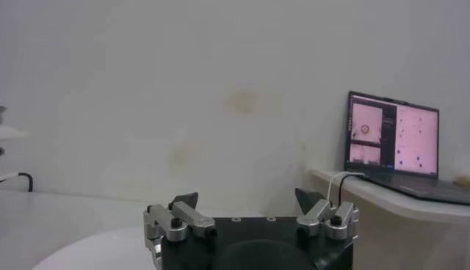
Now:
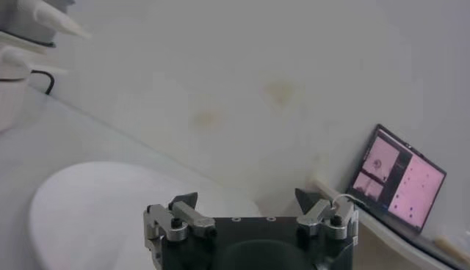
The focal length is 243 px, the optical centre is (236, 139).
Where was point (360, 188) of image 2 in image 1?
[357, 159]
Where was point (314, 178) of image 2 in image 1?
[309, 167]
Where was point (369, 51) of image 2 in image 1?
[309, 30]
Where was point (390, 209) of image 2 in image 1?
[396, 167]
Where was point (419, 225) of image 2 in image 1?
[434, 171]
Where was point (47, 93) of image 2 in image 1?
[30, 190]
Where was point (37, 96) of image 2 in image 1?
[20, 197]
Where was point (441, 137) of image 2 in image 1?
[418, 78]
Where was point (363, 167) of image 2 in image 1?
[352, 138]
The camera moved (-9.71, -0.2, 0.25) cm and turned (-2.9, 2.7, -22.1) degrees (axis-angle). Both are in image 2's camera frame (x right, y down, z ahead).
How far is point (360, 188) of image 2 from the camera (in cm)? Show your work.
Match in image 1: (357, 159)
Lens distortion: small
With the camera's turn undone = (357, 159) rotated by (2.9, -2.7, 22.1) degrees = (329, 187)
Parallax in x = 329 − 360 = -31 px
Pixels from centre = 329 − 236 = 93 px
Depth = (focal length × move right − pixels from centre × move ahead) / parallax = (243 × (-9.71) − 93 × 0.25) / (-31) = (-2359.53 − 23.25) / (-31) = -2382.78 / (-31) = 76.9 cm
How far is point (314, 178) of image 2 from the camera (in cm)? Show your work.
Match in image 1: (309, 167)
Lens distortion: small
With the camera's turn undone = (309, 167) rotated by (2.9, -2.7, 22.1) degrees = (283, 177)
Parallax in x = 283 − 314 = -31 px
Pixels from centre = 283 − 236 = 47 px
Depth = (focal length × move right − pixels from centre × move ahead) / parallax = (243 × (-9.71) − 47 × 0.25) / (-31) = (-2359.53 − 11.75) / (-31) = -2371.28 / (-31) = 76.5 cm
